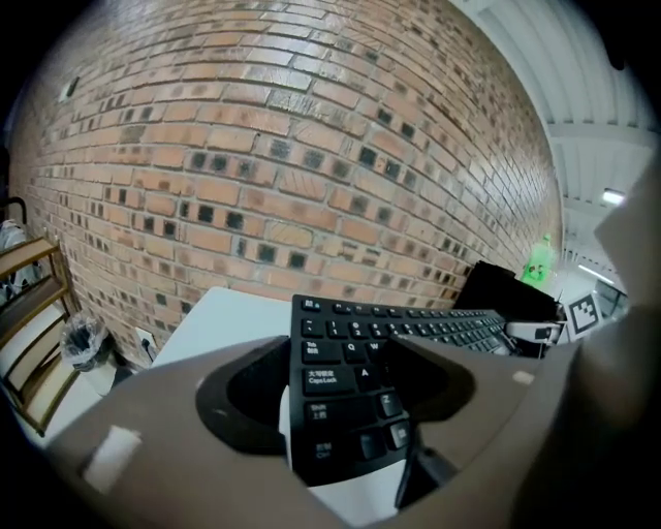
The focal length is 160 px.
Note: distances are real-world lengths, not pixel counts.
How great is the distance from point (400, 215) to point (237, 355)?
1.465 feet

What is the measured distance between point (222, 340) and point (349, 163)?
0.454 meters

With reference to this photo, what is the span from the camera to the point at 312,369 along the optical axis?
0.288 ft

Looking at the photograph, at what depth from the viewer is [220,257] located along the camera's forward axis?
341 mm

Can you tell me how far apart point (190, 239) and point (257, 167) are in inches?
9.55

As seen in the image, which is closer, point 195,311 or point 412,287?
point 195,311

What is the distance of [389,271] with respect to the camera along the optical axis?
1.506 feet

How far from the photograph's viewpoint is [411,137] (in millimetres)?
325

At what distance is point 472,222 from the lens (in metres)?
0.470

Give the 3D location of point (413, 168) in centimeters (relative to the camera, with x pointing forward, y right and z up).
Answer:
(35.9, 21.7, 25.5)

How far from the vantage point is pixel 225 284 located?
366 mm

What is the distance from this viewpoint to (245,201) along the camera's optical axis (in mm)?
312

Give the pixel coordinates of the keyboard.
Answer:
(351,351)

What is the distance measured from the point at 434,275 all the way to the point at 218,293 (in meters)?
0.682

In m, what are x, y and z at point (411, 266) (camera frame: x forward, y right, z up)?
(0.471, 0.250, -0.011)

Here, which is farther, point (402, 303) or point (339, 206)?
point (402, 303)

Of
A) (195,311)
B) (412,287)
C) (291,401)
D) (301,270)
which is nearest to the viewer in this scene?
(291,401)

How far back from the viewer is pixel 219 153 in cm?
25.7
